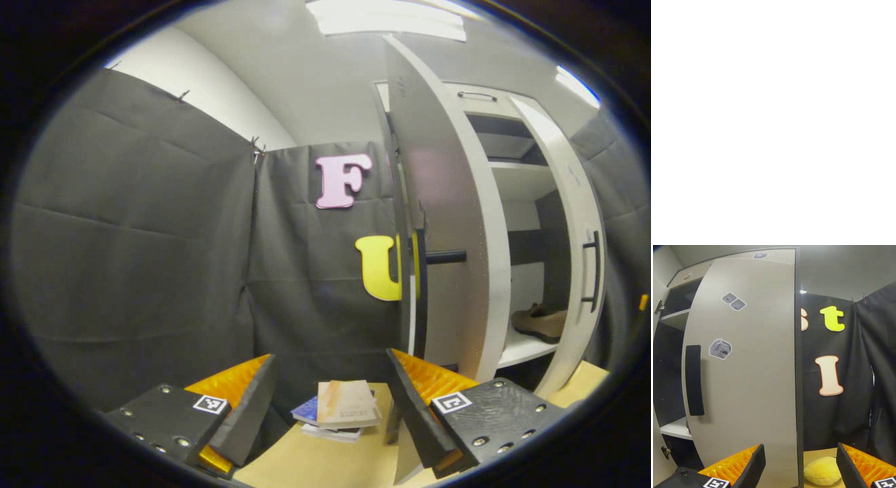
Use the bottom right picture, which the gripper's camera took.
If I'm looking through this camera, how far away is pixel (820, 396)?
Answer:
From the lens, pixel (820, 396) is about 40.2 inches away.
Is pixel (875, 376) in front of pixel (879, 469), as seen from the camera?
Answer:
Nope.
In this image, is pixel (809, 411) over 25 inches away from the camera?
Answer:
Yep.
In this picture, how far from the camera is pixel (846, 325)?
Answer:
From the lens, pixel (846, 325) is about 44.9 inches away.
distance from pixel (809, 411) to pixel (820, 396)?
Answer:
Measured point to point, pixel (809, 411) and pixel (820, 396) are 5.8 inches apart.
